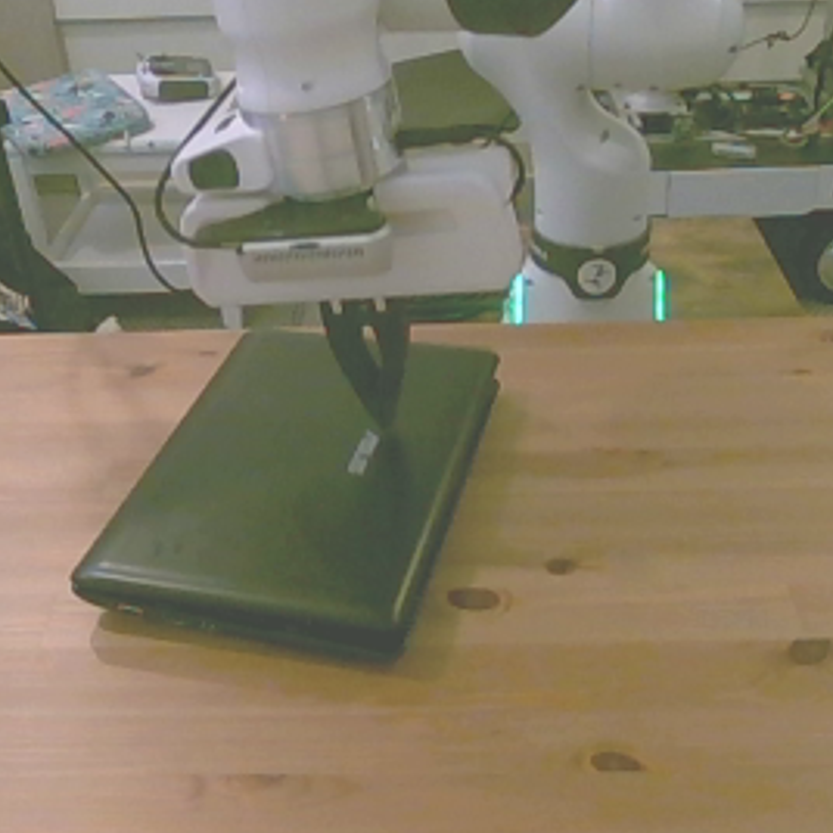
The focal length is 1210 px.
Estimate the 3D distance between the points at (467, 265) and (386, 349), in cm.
8.4
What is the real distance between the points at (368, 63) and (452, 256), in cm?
11.7
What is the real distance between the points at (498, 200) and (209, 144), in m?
0.17
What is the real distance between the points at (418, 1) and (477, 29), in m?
0.04
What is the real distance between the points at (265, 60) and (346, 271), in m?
0.14
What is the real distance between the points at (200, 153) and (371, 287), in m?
0.12
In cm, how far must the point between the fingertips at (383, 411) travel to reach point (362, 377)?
3.6
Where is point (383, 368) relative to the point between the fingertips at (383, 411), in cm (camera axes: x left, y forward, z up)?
-0.1, -3.3, 2.7
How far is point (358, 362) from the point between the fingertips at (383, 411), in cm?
4.7
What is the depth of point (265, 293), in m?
0.73
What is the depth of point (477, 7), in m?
0.64
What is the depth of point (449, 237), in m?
0.69
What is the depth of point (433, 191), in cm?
67.2
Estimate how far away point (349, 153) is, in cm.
65.0
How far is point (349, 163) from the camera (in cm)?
65.2
